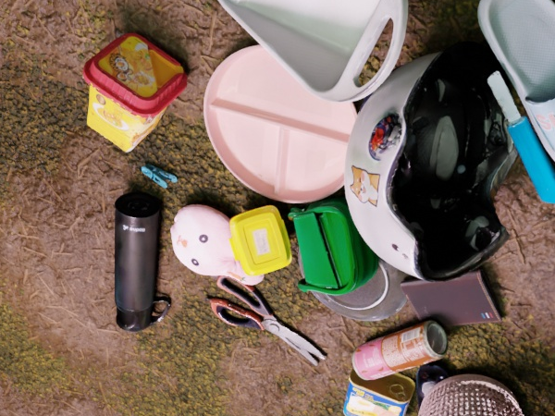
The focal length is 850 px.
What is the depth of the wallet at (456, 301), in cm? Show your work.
Opposite edges: (401, 284), (501, 318)
Physical size: about 15.0 cm
Apparent size = sqrt((501 - 401)^2 + (318 - 284)^2) = 106 px
Distance = focal length * physical size / apparent size = 850 * 15.0 / 106 = 120.3 cm
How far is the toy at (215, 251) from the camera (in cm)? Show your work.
Opposite edges: (195, 204), (245, 284)
Physical size: about 14.3 cm
Apparent size = sqrt((245 - 195)^2 + (284 - 204)^2) = 94 px
Distance = focal length * physical size / apparent size = 850 * 14.3 / 94 = 129.3 cm
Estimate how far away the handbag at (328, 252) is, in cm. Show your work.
Opposite edges: (336, 196), (336, 295)
Physical size: about 13.7 cm
Apparent size = 295 - 196 = 99 px
Distance = focal length * physical size / apparent size = 850 * 13.7 / 99 = 117.6 cm
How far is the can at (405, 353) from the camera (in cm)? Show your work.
Opposite edges: (353, 368), (446, 334)
Physical size: about 14.7 cm
Apparent size = sqrt((446 - 353)^2 + (368 - 334)^2) = 99 px
Distance = focal length * physical size / apparent size = 850 * 14.7 / 99 = 126.2 cm
